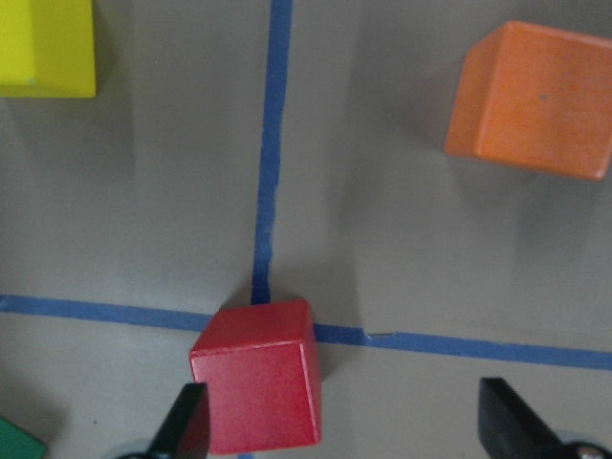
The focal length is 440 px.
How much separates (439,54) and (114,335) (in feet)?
0.708

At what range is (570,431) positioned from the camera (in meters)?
0.234

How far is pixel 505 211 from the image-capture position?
216 mm

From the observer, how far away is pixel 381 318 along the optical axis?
229 millimetres

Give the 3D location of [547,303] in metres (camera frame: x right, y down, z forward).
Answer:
(0.120, 0.037, 0.223)

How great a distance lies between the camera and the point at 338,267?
0.225 m

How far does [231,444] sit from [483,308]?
136 mm

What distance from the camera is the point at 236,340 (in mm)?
189

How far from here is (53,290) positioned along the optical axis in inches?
9.23

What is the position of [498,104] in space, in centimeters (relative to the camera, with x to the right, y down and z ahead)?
(7.0, -4.6, 16.2)

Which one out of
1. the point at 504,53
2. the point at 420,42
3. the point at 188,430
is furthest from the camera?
the point at 420,42

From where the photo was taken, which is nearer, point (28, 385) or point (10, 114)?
point (10, 114)

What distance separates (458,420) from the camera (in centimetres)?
23.6

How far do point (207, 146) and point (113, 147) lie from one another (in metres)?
0.047

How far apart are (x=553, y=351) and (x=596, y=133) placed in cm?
11.9

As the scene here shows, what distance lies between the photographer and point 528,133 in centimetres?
16.3

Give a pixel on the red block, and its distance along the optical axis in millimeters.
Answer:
(256,376), 185 millimeters

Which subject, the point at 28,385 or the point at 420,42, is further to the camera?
the point at 28,385
